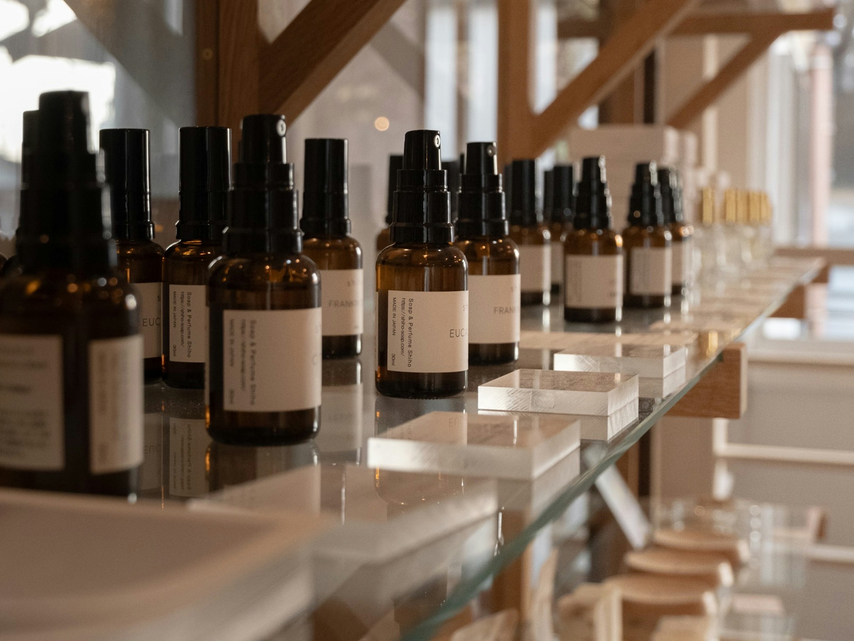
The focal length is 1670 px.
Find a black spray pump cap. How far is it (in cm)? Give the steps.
Position in the image: (65, 192)
Edge pixels: (60, 91), (67, 266)
Size in pixels = √((67 - 60)² + (266 - 91)²) = 175 px
True size ≈ 5.0 cm
Depth = focal length × true size / size in pixels = 1670 × 5.0 / 175 = 47.7 cm
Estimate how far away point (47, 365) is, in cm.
46.0
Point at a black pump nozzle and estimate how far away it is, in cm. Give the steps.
Position in the image: (263, 192)
Edge pixels: (262, 252), (263, 114)
Size in pixels = √((263 - 262)² + (252 - 114)²) = 138 px
True size ≈ 4.6 cm
Depth = focal length × true size / size in pixels = 1670 × 4.6 / 138 = 55.7 cm
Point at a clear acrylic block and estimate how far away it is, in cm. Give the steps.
Position in the image: (559, 392)
Edge pixels: (477, 393), (636, 391)
Size in pixels = √((636 - 477)² + (393 - 391)²) = 159 px
True size ≈ 6.0 cm
Depth = focal length × true size / size in pixels = 1670 × 6.0 / 159 = 63.0 cm
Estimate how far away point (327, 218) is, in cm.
75.2
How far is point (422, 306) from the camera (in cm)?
64.6
